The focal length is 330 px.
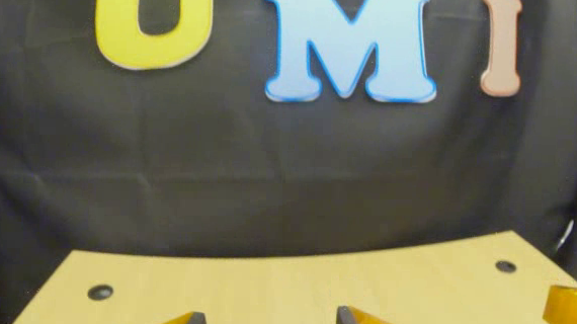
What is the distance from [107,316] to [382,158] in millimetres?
670

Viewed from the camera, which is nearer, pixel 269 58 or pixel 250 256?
pixel 269 58

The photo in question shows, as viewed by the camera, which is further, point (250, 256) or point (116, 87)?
point (250, 256)

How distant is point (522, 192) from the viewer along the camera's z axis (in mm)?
764

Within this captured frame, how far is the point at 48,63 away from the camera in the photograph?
589 mm

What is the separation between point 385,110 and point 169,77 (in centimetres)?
47.2

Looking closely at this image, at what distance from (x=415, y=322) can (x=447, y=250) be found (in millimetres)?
292

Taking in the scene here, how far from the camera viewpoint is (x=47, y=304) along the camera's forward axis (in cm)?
43.1

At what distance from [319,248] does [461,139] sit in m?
0.46

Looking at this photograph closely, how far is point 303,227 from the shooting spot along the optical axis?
736mm

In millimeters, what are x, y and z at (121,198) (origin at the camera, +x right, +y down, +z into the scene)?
(-398, 101, 694)

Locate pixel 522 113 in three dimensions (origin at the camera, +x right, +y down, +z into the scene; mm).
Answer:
(639, -146, 694)

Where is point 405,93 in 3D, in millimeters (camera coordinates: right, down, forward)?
(257, -168, 657)

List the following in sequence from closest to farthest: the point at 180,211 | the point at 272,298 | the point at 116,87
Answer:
the point at 272,298 < the point at 116,87 < the point at 180,211

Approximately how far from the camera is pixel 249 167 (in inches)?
27.36

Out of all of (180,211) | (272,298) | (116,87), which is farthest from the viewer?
(180,211)

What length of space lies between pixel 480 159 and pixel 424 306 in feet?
1.48

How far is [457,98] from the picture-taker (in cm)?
66.5

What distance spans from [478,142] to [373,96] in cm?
31.8

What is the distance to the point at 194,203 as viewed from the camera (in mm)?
709

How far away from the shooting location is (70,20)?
1.868 feet

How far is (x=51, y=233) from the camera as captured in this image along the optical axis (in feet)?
2.30

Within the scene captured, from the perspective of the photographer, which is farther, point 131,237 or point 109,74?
point 131,237
